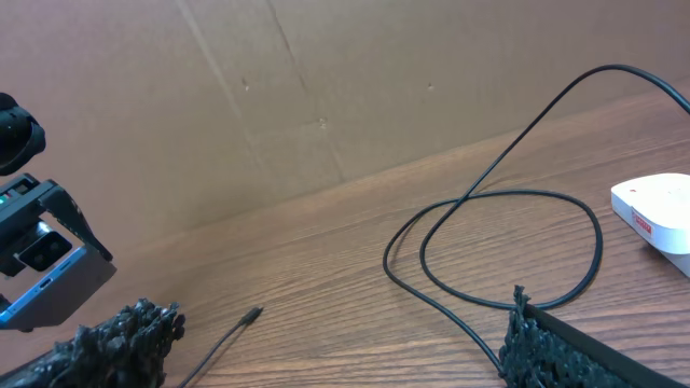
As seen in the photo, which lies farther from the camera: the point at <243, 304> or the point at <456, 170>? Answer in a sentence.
Checking the point at <243, 304> against the point at <456, 170>, the farther from the camera turns out to be the point at <456, 170>.
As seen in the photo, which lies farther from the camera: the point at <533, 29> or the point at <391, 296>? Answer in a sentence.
Checking the point at <533, 29> against the point at <391, 296>, the farther from the camera turns out to be the point at <533, 29>.
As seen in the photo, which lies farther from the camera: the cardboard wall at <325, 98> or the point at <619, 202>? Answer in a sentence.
Checking the cardboard wall at <325, 98> against the point at <619, 202>, the farther from the camera turns out to be the cardboard wall at <325, 98>.
